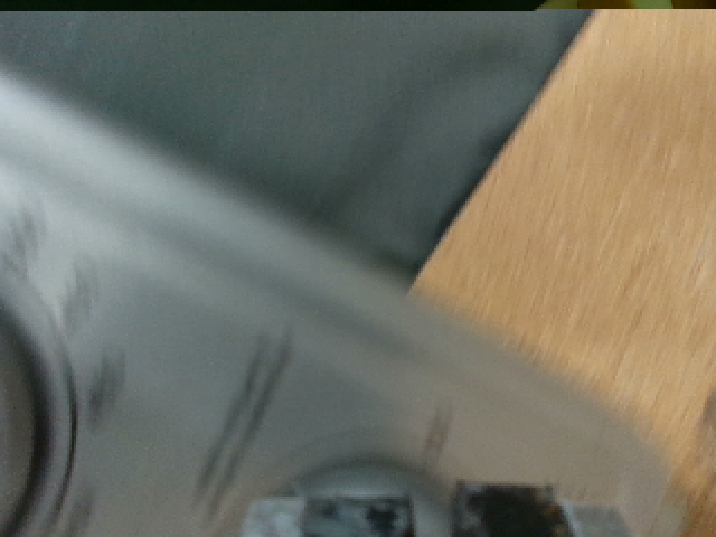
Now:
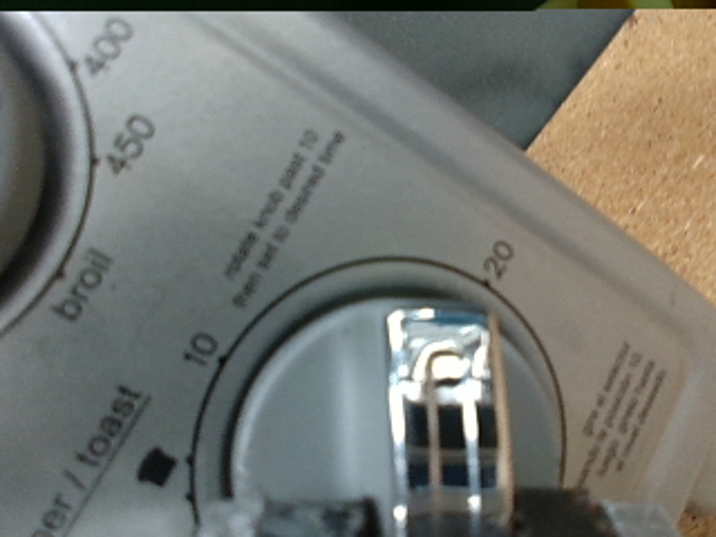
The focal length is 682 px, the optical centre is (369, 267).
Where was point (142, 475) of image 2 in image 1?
out of view
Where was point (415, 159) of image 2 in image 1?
[355, 350]
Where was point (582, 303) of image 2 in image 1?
[515, 446]
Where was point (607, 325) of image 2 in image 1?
[539, 461]
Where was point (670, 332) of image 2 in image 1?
[598, 456]
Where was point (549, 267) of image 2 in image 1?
[483, 421]
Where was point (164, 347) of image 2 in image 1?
out of view
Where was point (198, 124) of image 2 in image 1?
[160, 357]
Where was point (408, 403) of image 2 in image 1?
out of view
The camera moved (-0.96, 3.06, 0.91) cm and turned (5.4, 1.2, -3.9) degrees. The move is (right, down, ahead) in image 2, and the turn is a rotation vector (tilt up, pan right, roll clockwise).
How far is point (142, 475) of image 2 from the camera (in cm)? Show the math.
Same point in image 1: out of view, so can't triangulate
Depth ≈ 6.8 cm
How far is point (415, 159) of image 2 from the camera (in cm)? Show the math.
Same point in image 1: (355, 350)
Lens distortion: small
Corrected for the turn = (355, 350) rotated by (-5.4, -1.2, 3.9) degrees = (332, 415)
Disparity in y = 415 - 159 = 256 px
Pixels from centre = 415 - 267 = 148 px
Depth = (focal length * move down - pixels from centre * move ahead) / disparity = (682 * 3.06 - 148 * 0.91) / 256 = (2086.92 - 134.68) / 256 = 1952.24 / 256 = 7.6 cm
